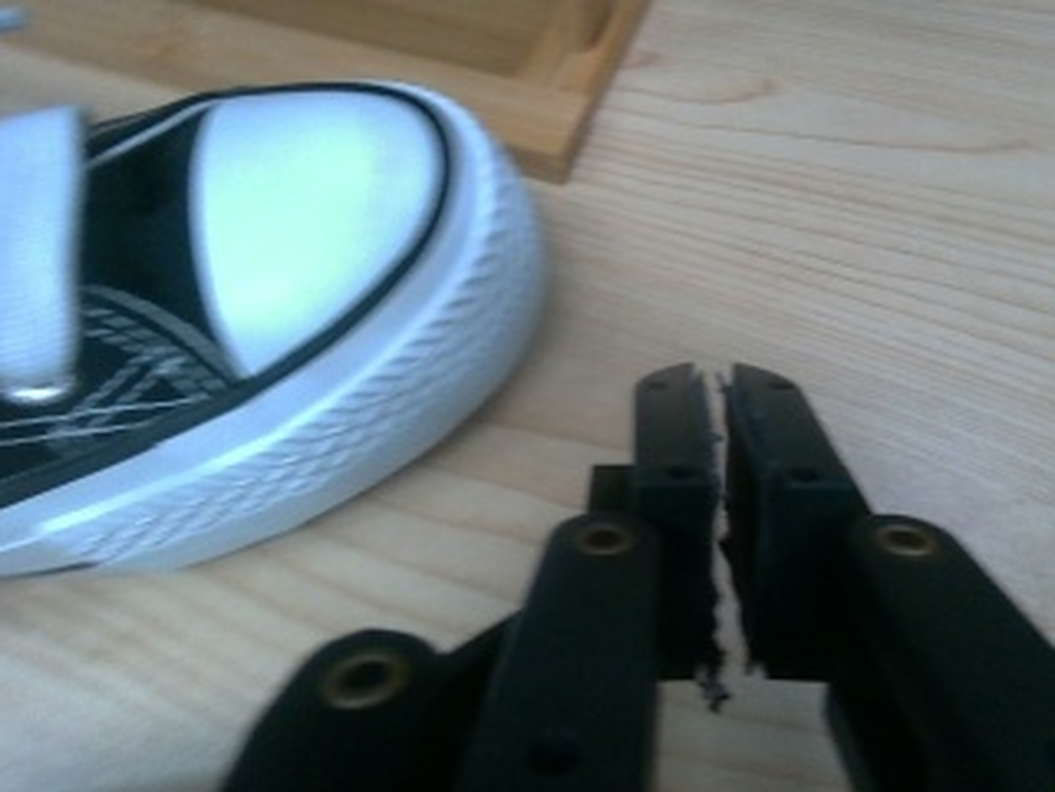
Input: Does the white textured toe cap at (318,163) measure over 0.7 inches across? (yes/no)
Output: Yes.
Input: Does the white textured toe cap at (318,163) have to move left or right to be centred horizontally in the picture?
Output: right
